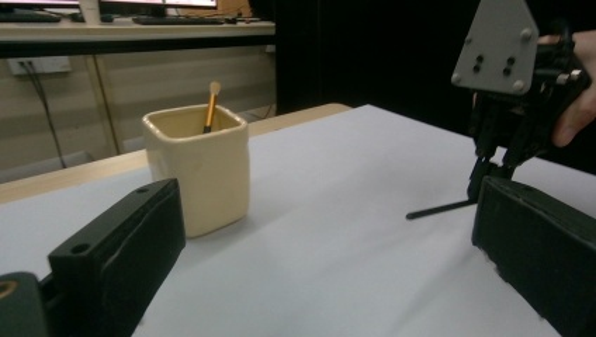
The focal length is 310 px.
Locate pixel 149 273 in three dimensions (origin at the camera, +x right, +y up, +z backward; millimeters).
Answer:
(-36, -25, -73)

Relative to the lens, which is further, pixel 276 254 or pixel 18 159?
pixel 18 159

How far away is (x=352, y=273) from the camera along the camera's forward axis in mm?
278

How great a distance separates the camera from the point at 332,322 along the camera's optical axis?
234 millimetres

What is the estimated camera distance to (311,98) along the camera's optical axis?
63.48 inches

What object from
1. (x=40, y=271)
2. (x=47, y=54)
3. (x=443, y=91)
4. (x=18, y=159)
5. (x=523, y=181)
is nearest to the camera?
(x=40, y=271)

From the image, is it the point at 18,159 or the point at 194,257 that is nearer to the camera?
the point at 194,257

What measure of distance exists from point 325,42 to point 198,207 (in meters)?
1.360

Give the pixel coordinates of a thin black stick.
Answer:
(440, 208)

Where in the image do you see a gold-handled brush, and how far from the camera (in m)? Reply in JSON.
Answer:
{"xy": [211, 106], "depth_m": 0.322}

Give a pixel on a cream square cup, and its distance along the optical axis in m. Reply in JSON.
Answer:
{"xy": [197, 169], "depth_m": 0.264}

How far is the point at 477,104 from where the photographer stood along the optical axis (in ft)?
0.906

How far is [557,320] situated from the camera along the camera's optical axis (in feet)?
0.216

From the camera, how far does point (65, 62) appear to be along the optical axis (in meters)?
1.123

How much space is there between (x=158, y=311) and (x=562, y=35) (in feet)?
1.173

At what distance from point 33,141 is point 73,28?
0.450 m

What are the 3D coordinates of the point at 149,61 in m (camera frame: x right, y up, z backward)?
(-0.669, 0.483, -1.360)

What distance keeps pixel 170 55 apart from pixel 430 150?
1312 mm

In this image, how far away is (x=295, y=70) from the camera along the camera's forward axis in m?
1.480

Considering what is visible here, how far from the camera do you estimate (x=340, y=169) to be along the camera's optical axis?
0.451m
